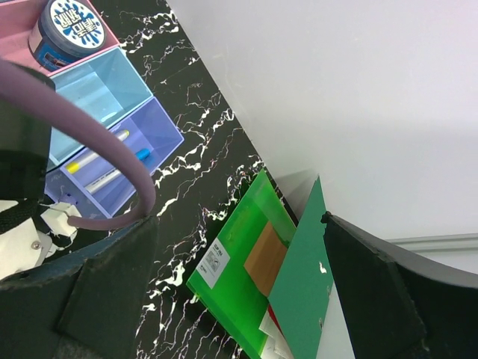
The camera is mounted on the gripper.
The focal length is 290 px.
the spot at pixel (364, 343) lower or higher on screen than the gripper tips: lower
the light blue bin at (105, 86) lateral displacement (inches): left 7.7
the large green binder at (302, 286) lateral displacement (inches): right 4.5
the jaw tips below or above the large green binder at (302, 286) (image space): above
